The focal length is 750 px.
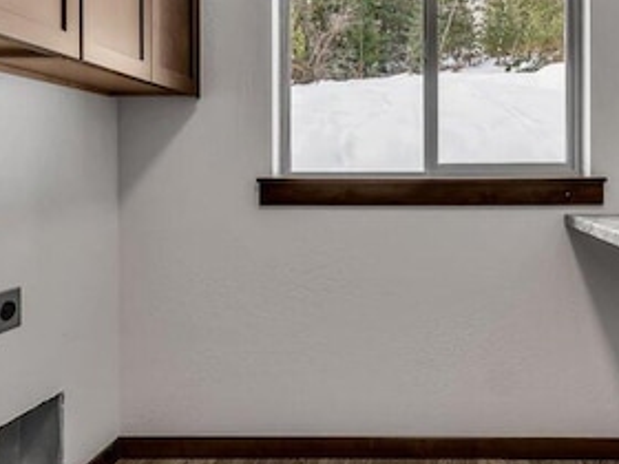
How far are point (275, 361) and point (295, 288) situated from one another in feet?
0.90

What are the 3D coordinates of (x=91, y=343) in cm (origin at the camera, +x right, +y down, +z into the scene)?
(-71, 37, 269)

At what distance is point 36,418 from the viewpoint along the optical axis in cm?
252

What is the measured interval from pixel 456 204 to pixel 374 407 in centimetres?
79

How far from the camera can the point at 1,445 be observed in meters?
2.48

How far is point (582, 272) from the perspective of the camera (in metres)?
2.58

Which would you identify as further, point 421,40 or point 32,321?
point 421,40

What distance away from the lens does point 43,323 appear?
93.3 inches

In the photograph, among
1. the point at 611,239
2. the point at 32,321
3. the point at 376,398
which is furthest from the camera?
the point at 376,398

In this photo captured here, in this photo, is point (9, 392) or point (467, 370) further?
point (467, 370)

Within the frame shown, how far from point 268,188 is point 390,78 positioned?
0.62 meters

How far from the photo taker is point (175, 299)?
2.85 m

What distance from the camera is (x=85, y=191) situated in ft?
8.54

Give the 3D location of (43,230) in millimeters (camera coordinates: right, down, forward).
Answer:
(-758, -9, 2345)

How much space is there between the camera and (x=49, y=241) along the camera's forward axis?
238 centimetres

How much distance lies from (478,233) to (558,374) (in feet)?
1.92

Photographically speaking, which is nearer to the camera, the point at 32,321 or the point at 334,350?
the point at 32,321

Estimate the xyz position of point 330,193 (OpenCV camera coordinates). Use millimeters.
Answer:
(85, -141, 2702)

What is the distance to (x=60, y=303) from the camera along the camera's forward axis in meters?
2.47

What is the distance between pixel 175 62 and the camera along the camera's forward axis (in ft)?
8.36

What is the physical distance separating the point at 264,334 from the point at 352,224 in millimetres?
513

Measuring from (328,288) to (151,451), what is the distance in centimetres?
87

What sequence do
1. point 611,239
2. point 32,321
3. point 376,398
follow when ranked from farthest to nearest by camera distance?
point 376,398 > point 32,321 > point 611,239
